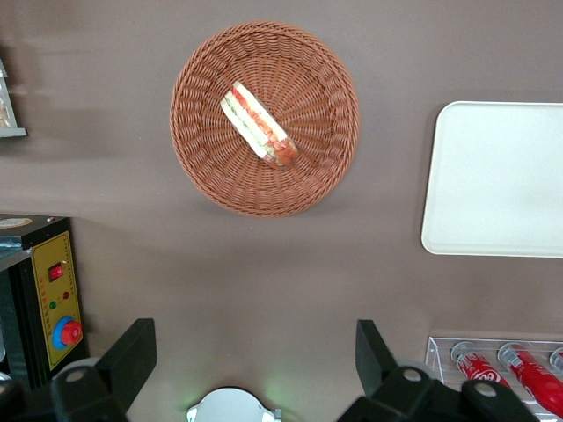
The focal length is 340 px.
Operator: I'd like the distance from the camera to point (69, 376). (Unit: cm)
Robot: 10.3 centimetres
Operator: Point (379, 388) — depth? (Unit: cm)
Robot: 9.9 centimetres
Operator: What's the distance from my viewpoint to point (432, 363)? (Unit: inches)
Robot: 26.8 inches
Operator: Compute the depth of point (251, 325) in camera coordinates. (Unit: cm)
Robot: 67.2 centimetres
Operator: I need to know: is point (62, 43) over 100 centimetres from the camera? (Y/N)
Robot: N
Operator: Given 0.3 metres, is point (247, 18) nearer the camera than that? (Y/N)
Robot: N
